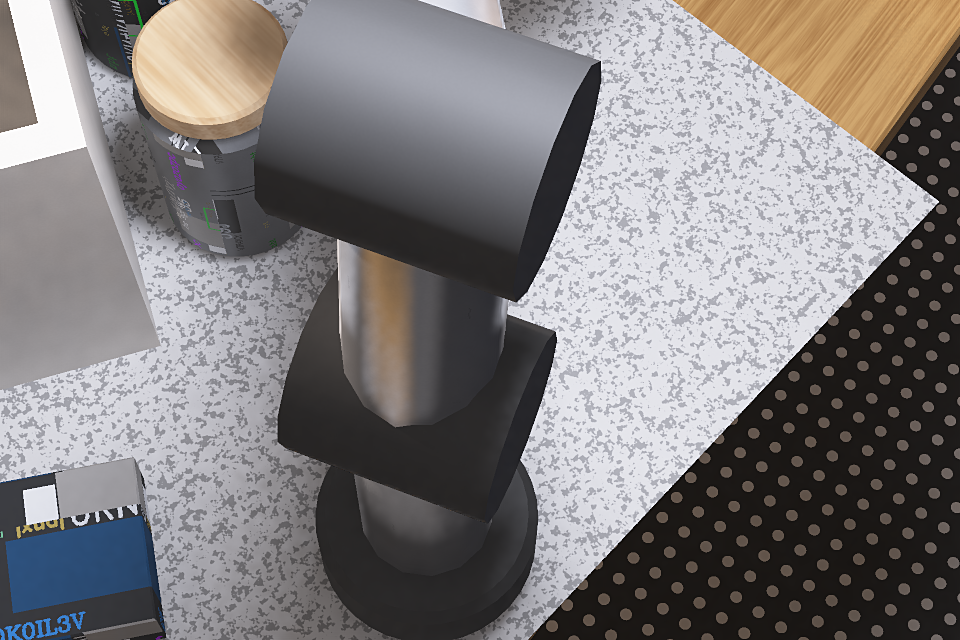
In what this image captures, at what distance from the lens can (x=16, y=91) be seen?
84.0cm

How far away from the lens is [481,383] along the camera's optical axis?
0.57 meters

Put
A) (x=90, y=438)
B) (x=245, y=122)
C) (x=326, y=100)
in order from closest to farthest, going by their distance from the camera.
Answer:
(x=326, y=100), (x=245, y=122), (x=90, y=438)

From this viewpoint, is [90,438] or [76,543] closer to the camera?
[76,543]

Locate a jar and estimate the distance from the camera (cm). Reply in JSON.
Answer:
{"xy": [210, 117], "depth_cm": 70.6}

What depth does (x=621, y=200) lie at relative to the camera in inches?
32.38

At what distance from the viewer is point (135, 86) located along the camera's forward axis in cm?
73.3

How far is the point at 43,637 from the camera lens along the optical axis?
27.99 inches

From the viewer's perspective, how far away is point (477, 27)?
47.6 centimetres

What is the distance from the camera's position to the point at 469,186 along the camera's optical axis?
458mm

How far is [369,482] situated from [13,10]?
0.691 ft

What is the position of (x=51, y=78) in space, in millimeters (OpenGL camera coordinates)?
(-150, 84, -648)

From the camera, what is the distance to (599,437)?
0.78m

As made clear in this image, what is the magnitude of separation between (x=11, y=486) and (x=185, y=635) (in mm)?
91

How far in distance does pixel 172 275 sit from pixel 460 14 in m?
0.35

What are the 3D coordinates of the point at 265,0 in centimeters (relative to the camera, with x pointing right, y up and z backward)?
(-10.0, 14.9, -86.5)

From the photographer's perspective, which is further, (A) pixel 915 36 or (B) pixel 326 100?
(A) pixel 915 36

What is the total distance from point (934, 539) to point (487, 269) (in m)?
1.28
